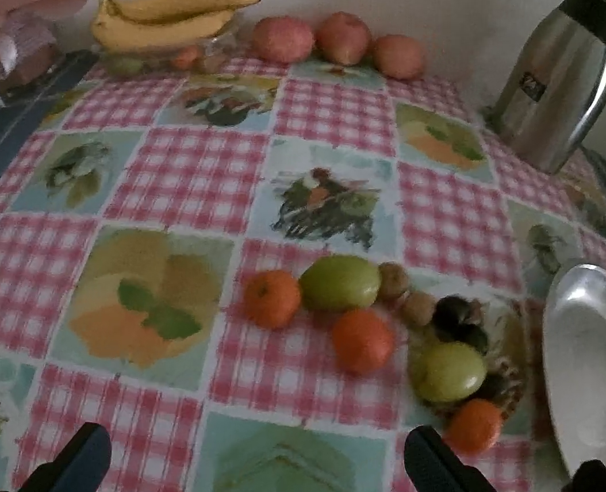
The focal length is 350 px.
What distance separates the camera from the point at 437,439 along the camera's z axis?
0.09 metres

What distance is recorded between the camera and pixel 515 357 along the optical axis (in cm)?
23.4

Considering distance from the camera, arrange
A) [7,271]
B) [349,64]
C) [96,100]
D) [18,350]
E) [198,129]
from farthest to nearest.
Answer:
[349,64] > [96,100] > [198,129] > [7,271] > [18,350]

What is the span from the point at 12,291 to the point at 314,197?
26.0 cm

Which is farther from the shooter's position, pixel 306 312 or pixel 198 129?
pixel 198 129

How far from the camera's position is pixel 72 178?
0.28m

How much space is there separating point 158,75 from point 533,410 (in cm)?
52.8

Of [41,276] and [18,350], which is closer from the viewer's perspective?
[18,350]

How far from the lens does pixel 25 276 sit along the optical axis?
220mm

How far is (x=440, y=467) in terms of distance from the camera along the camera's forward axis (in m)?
0.08

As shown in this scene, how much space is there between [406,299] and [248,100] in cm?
26.2

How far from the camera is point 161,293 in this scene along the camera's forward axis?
226 millimetres

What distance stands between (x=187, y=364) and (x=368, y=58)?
47.7 cm

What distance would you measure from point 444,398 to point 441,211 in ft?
0.56

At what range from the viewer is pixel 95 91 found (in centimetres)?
36.9

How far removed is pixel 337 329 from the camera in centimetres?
20.1

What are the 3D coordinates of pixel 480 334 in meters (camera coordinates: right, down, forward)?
(0.126, 0.055, 0.220)

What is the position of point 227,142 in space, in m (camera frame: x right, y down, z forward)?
(-0.067, -0.099, 0.319)

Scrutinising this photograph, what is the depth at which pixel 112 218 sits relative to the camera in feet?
0.85

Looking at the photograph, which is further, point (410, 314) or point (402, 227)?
point (402, 227)

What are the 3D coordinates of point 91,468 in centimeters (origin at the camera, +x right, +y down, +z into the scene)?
(-5.8, 5.9, 7.0)

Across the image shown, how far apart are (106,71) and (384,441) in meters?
0.54

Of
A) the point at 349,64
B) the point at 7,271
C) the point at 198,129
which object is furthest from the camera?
the point at 349,64
